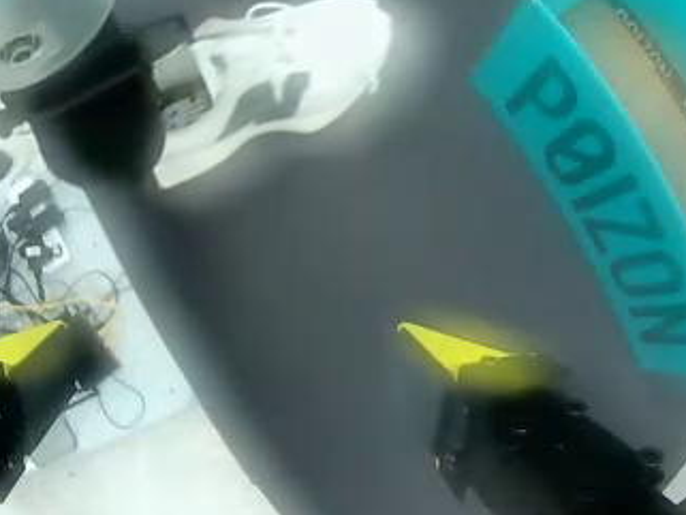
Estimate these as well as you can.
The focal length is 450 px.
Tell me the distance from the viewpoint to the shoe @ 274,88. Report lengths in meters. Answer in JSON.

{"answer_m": 0.355}

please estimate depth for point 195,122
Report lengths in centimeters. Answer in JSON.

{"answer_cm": 34.8}

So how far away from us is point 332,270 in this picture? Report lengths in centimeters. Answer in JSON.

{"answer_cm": 41.9}

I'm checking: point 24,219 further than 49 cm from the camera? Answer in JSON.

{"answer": true}

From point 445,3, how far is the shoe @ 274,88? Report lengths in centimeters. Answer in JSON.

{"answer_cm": 25.8}

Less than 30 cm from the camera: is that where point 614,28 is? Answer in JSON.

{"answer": false}

